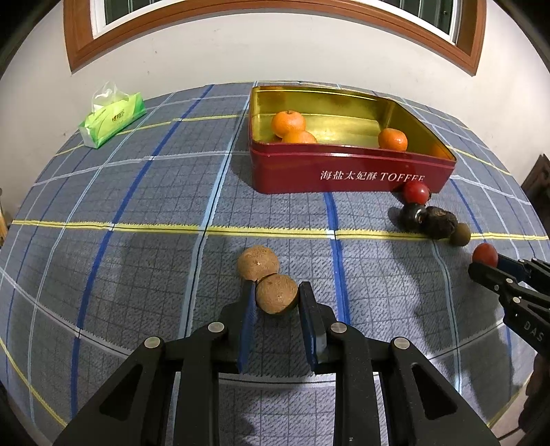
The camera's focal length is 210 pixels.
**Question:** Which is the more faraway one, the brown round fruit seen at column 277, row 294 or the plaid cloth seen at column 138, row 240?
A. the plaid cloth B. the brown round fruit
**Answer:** A

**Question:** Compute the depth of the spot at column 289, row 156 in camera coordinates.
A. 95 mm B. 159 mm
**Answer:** B

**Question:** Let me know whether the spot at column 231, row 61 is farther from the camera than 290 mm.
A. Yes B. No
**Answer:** A

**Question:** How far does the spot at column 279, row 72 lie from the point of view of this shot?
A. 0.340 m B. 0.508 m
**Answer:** B

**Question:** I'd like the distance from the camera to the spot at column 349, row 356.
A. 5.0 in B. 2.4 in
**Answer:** B

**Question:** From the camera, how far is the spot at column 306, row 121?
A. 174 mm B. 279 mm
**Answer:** B

